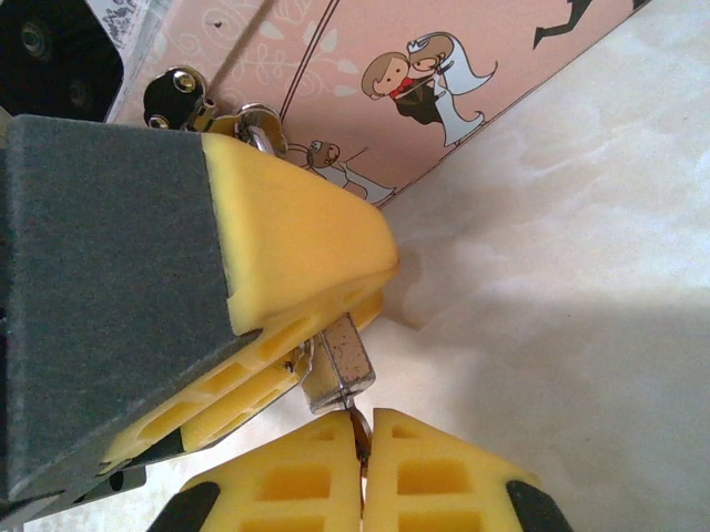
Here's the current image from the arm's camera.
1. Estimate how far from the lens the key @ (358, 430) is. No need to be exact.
The depth is 81 millimeters.
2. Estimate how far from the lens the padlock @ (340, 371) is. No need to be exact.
The depth is 88 millimeters.
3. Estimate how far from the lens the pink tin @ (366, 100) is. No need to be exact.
The depth is 115 millimeters.
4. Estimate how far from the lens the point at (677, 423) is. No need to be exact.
The depth is 75 millimeters.
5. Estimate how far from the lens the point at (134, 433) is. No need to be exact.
The depth is 67 millimeters.
